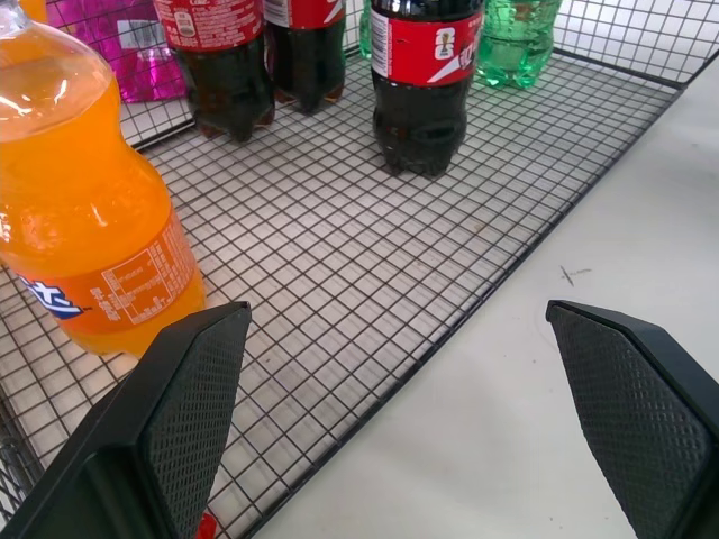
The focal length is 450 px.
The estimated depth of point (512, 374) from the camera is 20 cm.
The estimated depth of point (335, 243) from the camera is 26 cm.
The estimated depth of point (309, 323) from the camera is 22 cm.
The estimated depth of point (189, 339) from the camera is 8 cm.
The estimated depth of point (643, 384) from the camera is 7 cm.
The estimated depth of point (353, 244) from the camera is 26 cm.
